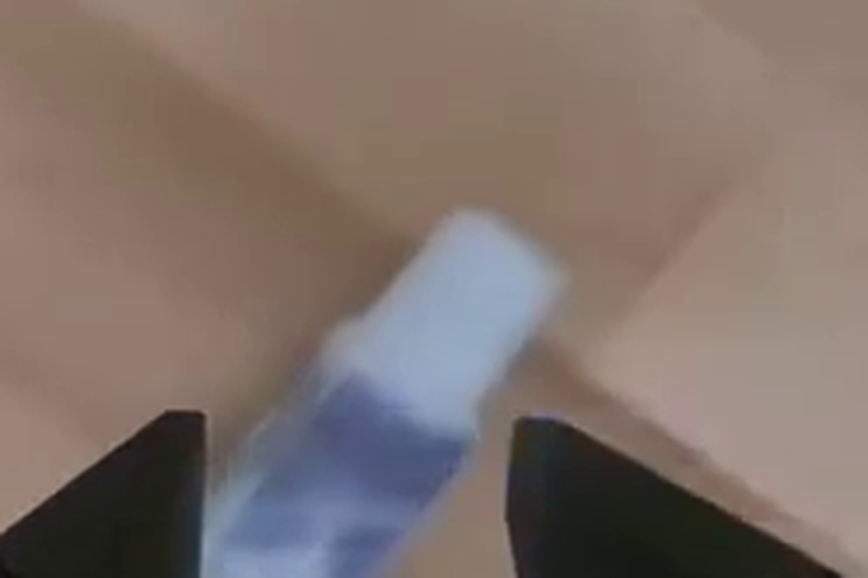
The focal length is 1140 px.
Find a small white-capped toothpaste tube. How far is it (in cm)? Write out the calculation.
Location: (355, 460)
Edge pixels: (234, 465), (389, 568)
Span in the image = sqrt((389 - 234)**2 + (568 - 465)**2) = 186 px
Actual span ~ 2.3 cm
Distance from the camera = focal length * actual span / span in the image = 1140 * 2.3 / 186 = 14.1 cm
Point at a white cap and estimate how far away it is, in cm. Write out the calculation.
Location: (456, 320)
Edge pixels: (389, 393), (523, 240)
Span in the image = sqrt((523 - 389)**2 + (393 - 240)**2) = 203 px
Actual span ~ 2.4 cm
Distance from the camera = focal length * actual span / span in the image = 1140 * 2.4 / 203 = 13.5 cm
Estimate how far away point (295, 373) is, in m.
0.15
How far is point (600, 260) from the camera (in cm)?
14.7
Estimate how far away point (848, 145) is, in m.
0.14
